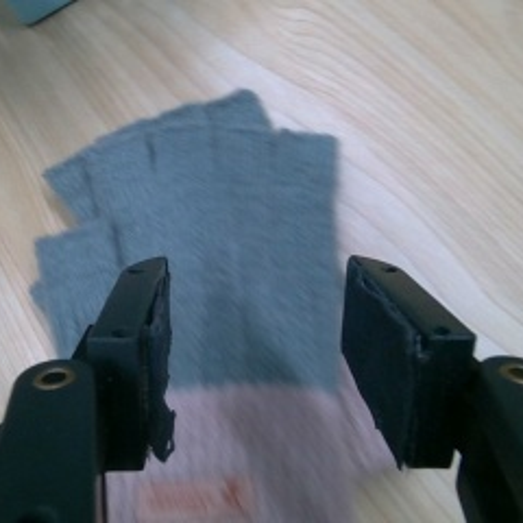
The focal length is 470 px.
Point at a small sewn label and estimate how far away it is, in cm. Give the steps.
Location: (184, 502)
Endpoints: (138, 500), (251, 500)
Size in the image = 251 - 138 = 113 px
Real size: about 3.6 cm
Distance from the camera = focal length * real size / size in the image = 470 * 3.6 / 113 = 15.0 cm
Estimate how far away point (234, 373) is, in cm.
16.1
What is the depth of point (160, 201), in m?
0.177
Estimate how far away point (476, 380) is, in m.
0.069
